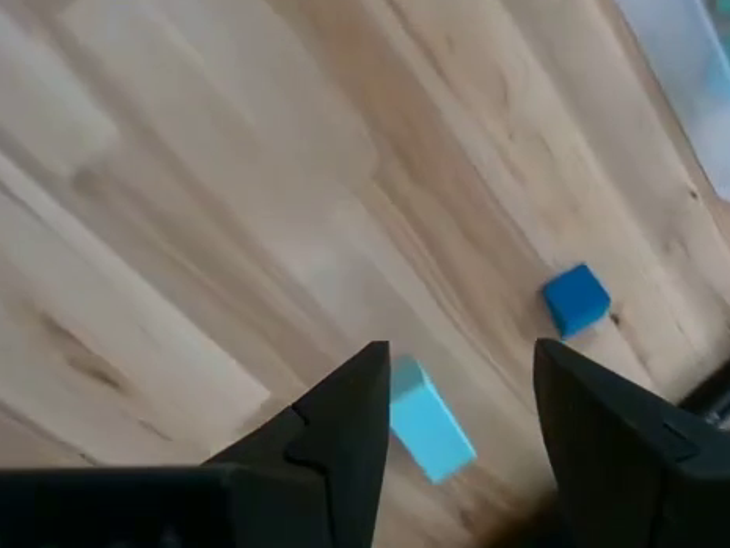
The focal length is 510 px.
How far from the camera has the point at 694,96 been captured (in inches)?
11.01

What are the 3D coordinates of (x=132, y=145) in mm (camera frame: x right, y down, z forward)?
(-105, -59, 244)

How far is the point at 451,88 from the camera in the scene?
258mm

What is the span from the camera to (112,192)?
24.8 cm

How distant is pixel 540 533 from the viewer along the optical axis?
33.9 cm

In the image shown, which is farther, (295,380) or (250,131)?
(295,380)

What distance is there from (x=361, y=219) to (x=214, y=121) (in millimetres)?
84

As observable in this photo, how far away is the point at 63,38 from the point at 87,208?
0.237 feet

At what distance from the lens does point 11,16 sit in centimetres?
22.5

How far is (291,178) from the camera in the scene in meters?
0.259

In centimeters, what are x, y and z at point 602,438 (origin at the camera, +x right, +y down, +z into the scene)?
(3.4, 2.4, 7.0)

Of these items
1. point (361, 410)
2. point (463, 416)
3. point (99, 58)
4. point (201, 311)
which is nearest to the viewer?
point (361, 410)

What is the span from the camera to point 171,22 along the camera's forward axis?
0.763 ft

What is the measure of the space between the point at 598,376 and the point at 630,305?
0.265 metres

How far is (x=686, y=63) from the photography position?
0.274m

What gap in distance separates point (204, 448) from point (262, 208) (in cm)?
13.8

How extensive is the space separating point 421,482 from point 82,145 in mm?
264

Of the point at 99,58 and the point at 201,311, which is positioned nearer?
the point at 99,58

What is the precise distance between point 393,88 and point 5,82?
168mm

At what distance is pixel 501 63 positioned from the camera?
10.16 inches

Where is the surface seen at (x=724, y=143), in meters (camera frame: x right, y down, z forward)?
(0.223, -0.081, 0.291)

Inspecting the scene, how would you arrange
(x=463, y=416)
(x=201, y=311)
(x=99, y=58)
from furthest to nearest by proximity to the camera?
1. (x=463, y=416)
2. (x=201, y=311)
3. (x=99, y=58)

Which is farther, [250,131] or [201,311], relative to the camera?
[201,311]
